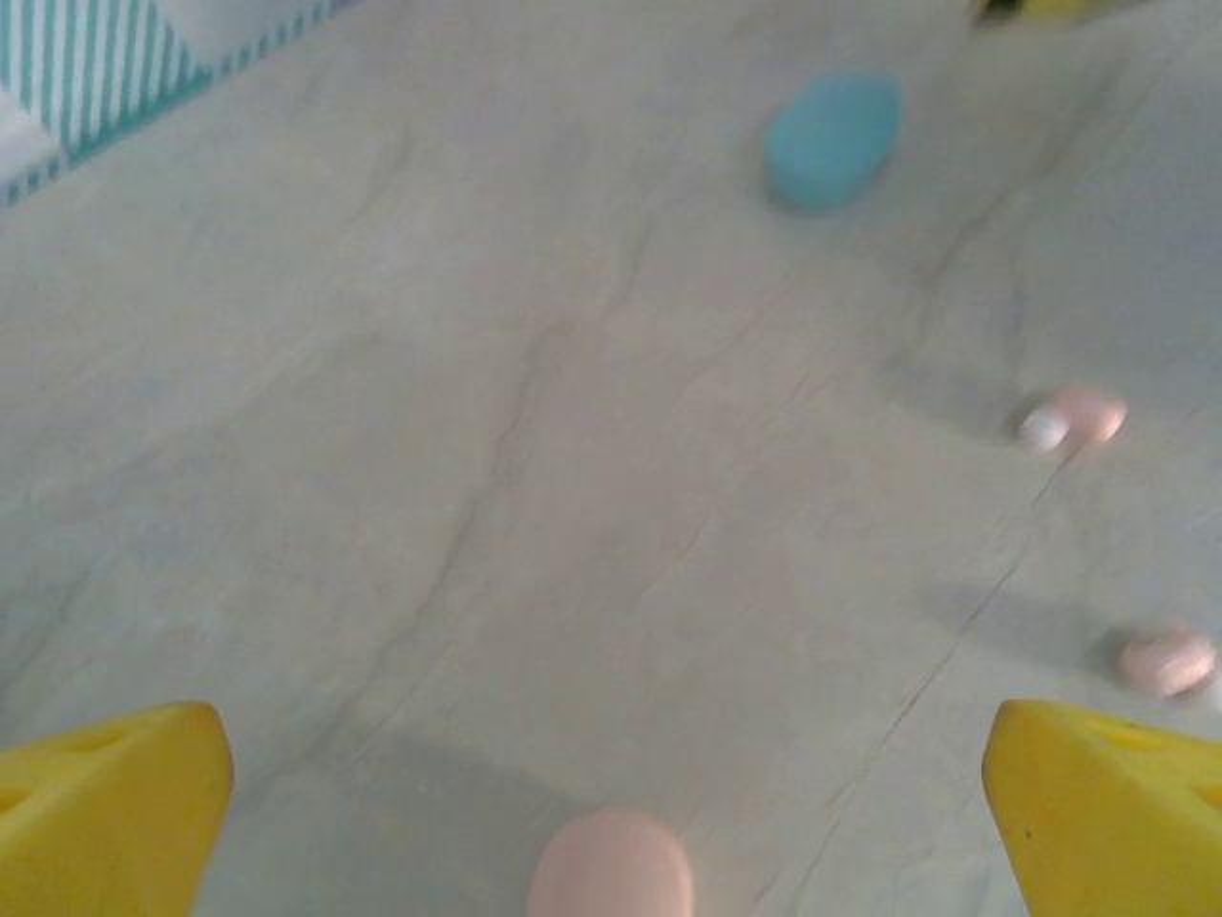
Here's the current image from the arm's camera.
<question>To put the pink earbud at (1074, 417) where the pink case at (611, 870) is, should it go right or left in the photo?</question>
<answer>Left</answer>
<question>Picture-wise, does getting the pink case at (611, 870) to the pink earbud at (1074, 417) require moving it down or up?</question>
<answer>Up</answer>
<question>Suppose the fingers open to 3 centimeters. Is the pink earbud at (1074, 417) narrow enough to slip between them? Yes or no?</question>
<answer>Yes</answer>
